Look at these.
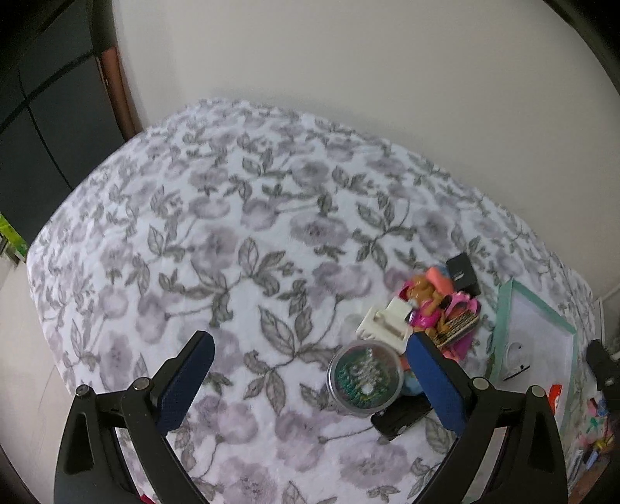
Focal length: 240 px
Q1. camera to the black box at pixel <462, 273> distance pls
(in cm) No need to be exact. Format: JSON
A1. {"result_cm": 23}

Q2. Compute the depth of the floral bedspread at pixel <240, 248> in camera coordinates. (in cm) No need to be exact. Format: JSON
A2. {"result_cm": 28}

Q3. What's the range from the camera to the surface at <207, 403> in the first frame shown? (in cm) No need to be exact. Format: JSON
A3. {"result_cm": 19}

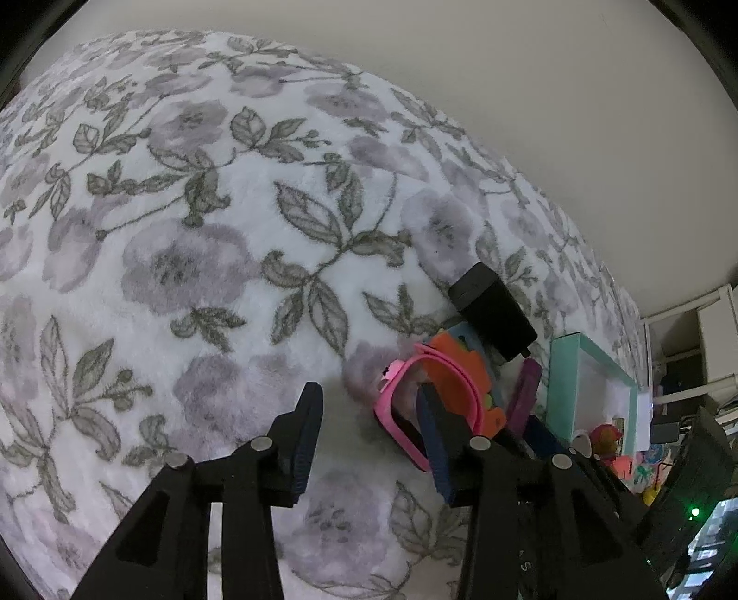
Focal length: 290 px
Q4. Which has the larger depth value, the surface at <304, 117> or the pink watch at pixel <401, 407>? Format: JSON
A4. {"result": "surface at <304, 117>"}

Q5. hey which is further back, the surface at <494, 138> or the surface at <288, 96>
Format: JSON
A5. {"result": "surface at <494, 138>"}

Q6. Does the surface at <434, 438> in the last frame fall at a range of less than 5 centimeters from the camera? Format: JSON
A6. {"result": false}

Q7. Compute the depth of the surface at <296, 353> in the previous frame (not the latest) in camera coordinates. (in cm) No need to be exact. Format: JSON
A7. {"result_cm": 23}

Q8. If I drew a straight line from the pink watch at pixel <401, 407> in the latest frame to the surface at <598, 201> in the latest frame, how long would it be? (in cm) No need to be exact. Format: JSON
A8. {"result_cm": 42}

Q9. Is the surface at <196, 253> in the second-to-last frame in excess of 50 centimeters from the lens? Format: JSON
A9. {"result": false}

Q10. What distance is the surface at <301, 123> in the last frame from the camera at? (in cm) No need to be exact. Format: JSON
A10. {"result_cm": 18}

